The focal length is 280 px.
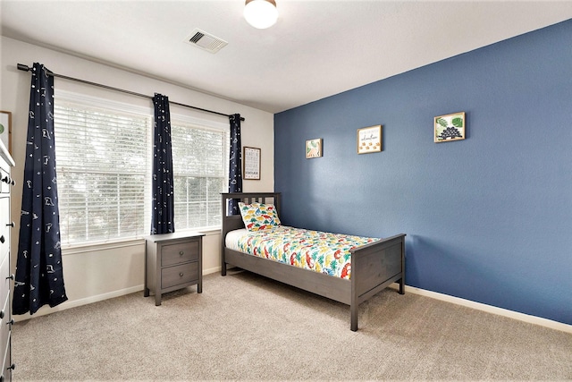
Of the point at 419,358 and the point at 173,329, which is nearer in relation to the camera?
the point at 419,358

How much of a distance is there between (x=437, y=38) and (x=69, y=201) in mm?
3728

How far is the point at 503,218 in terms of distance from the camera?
8.11 feet

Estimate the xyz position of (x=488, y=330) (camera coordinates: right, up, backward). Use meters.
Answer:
(1.61, -1.11, -2.20)

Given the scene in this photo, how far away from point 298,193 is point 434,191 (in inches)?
77.9

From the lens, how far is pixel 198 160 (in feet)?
12.2

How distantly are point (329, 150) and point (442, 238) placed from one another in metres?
1.78

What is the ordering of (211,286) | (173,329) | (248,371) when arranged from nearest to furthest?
1. (248,371)
2. (173,329)
3. (211,286)

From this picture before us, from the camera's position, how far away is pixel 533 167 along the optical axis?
2.33 meters

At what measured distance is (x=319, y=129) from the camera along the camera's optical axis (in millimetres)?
3988

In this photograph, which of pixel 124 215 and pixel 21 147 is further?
pixel 124 215

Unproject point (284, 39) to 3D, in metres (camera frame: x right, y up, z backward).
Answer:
(-0.01, 1.31, -2.39)

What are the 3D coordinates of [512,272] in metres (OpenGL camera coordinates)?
(2.00, -0.72, -2.43)

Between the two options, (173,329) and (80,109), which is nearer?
(173,329)

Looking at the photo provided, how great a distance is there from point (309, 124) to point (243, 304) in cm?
264

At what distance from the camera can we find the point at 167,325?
2318 mm

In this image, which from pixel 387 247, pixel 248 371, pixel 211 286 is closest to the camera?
pixel 248 371

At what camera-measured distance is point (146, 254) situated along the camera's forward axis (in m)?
3.02

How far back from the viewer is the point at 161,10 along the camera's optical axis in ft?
6.61

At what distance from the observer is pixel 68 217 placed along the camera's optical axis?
2.69 meters

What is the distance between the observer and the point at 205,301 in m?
2.83

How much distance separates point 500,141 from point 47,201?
13.3ft

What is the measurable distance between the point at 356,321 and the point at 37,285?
8.91ft
